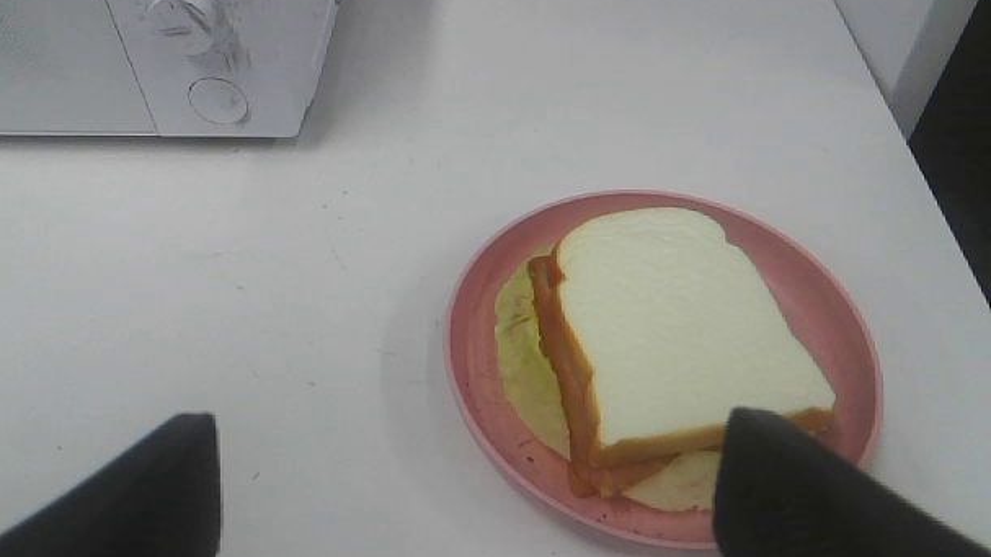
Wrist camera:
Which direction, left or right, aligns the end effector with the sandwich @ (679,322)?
Right.

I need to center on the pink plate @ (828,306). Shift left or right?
Right.

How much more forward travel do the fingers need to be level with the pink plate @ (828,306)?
28.2 cm.

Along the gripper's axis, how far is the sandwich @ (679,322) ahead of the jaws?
24.6 cm.

